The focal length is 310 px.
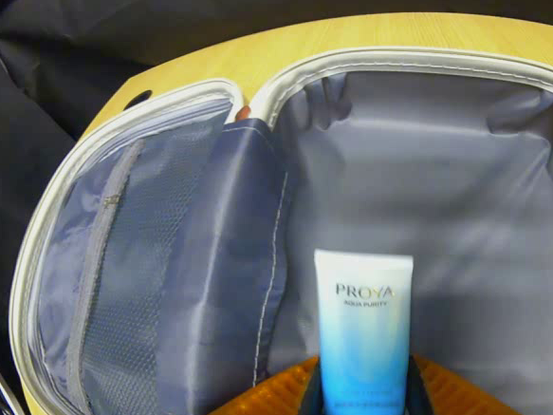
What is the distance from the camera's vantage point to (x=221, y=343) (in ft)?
0.334

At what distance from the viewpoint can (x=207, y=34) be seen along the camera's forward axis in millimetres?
403

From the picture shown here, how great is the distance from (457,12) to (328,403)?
1.642 feet

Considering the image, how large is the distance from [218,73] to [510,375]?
42.8 centimetres

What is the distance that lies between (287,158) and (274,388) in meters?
0.131

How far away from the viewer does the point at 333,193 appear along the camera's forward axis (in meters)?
0.179

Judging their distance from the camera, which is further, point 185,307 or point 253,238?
point 253,238

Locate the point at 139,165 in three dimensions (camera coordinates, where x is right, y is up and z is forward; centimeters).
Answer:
(-10.3, 3.6, 20.4)

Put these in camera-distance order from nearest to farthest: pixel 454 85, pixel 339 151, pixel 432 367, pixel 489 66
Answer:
pixel 432 367
pixel 489 66
pixel 454 85
pixel 339 151

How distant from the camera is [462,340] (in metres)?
0.110

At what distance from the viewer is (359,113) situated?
0.646ft

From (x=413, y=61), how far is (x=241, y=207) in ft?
0.439

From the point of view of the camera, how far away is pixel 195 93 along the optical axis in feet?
0.648

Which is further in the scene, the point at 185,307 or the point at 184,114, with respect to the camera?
the point at 184,114

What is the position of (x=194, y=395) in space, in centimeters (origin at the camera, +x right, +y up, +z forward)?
(-3.6, -7.2, 8.6)

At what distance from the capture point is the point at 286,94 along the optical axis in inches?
6.61

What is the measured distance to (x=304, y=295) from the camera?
0.141m

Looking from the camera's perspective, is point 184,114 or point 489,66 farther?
point 184,114

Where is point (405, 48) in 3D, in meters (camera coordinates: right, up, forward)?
(0.065, 0.108, 0.142)

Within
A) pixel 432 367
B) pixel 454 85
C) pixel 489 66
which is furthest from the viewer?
pixel 454 85

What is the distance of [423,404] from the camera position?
0.075 m

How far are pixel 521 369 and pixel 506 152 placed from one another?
0.493 feet
